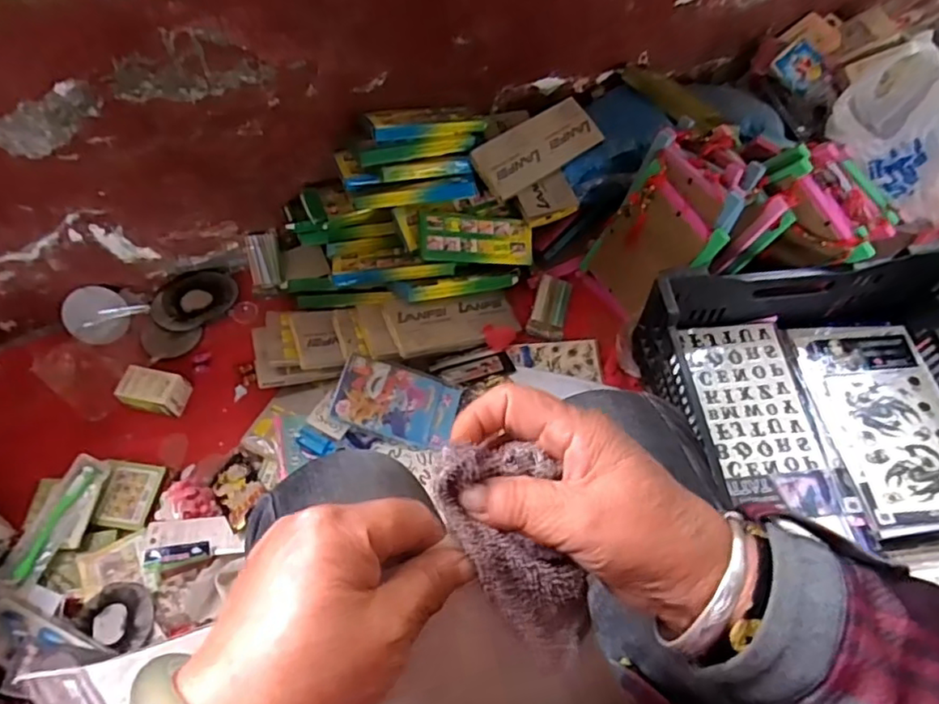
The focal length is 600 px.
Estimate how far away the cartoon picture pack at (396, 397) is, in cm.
83.7
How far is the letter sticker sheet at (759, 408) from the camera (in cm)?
80.6
